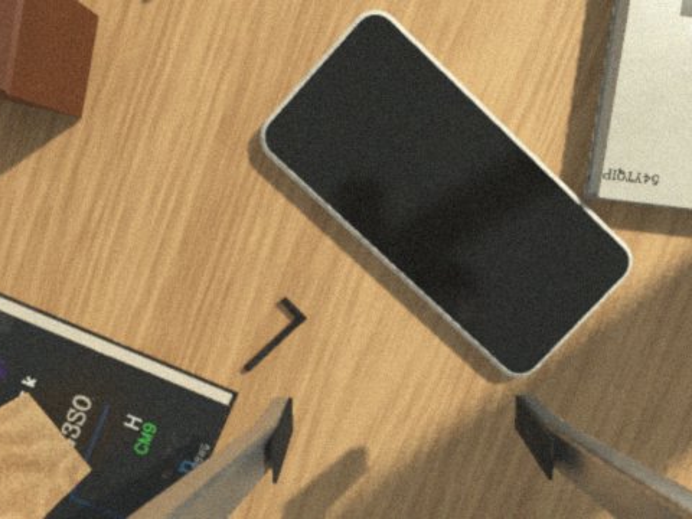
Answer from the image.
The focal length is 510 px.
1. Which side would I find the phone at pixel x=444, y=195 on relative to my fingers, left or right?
right
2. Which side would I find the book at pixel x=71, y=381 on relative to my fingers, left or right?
left
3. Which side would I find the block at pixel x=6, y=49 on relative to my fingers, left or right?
left
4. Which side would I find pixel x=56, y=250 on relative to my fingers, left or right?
left
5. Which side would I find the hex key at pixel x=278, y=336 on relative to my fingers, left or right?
left
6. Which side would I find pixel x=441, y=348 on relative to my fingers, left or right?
right
